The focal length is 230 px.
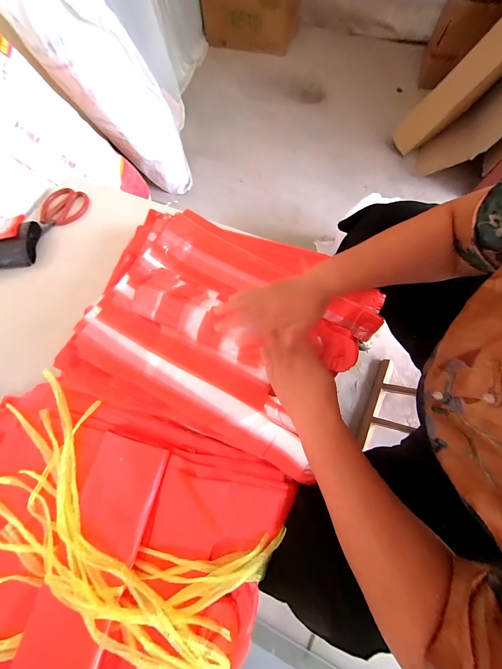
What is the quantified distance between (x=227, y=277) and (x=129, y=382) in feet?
0.849

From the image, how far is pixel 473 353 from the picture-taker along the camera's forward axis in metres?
0.265

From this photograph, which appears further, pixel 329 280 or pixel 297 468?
pixel 329 280

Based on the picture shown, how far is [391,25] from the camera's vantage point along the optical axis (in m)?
1.445

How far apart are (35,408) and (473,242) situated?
702 millimetres

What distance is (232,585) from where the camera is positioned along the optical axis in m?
0.303

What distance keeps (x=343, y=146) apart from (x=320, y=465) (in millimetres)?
1736

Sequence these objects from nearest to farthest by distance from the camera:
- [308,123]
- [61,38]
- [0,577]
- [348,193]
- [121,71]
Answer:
[0,577]
[61,38]
[121,71]
[348,193]
[308,123]

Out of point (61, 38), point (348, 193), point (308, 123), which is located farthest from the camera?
point (308, 123)

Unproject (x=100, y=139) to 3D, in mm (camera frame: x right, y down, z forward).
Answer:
(-530, -682, 803)

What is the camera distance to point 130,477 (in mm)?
356

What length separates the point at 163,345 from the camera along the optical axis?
0.408 meters

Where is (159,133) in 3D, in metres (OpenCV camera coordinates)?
(-0.388, -0.852, 0.971)

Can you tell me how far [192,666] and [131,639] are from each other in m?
0.081

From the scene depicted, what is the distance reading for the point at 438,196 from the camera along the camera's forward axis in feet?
3.605

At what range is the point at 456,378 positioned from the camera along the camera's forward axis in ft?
0.895

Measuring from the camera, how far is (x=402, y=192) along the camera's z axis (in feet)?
3.784

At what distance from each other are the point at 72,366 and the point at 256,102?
1.898m

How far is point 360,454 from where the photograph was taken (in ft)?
0.951

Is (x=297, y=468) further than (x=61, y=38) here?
No

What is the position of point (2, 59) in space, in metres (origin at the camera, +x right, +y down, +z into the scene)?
(-0.620, -0.685, 0.567)

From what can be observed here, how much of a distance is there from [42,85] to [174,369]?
2.981 ft

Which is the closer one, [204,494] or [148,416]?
[204,494]
